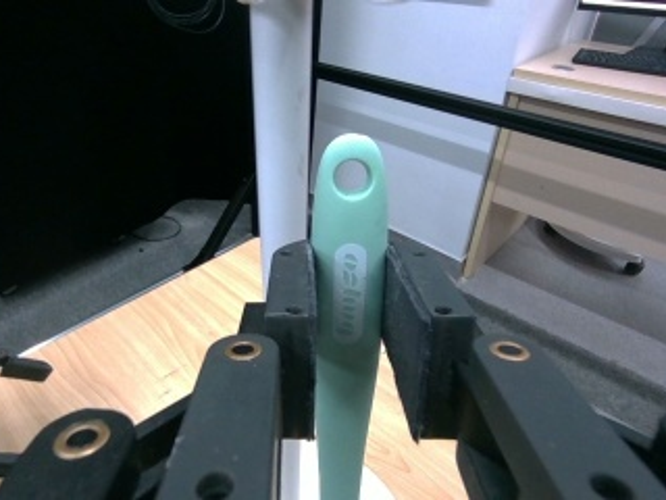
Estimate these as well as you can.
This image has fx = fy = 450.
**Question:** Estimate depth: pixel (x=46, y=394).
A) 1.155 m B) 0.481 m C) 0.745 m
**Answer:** B)

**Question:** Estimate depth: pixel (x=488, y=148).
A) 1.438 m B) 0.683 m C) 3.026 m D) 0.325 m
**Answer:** A)

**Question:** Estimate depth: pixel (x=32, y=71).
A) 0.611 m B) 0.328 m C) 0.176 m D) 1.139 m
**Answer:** D)

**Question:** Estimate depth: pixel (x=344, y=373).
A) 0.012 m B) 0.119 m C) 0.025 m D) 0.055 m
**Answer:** B)

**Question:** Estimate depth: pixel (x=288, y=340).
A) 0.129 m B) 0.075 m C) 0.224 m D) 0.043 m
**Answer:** B)

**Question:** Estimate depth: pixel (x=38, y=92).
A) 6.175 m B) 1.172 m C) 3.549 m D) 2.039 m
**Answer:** B)

